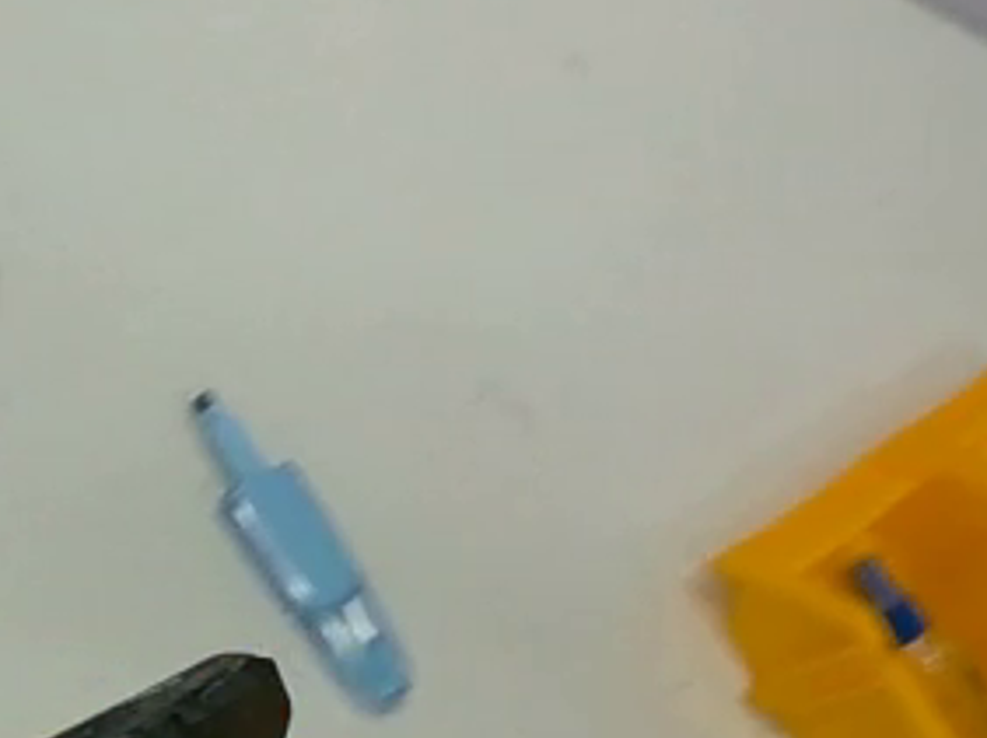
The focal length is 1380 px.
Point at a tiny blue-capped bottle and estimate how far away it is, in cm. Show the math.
Pixel: (274, 515)
Edge pixels: (200, 398), (395, 704)
Apparent size = √((395 − 200)² + (704 − 398)²) = 363 px
True size ≈ 11.4 cm
Distance from the camera = focal length × true size ÷ apparent size = 1380 × 11.4 ÷ 363 = 43.3 cm
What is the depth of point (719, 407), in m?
0.572
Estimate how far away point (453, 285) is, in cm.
50.8
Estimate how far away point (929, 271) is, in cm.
68.8
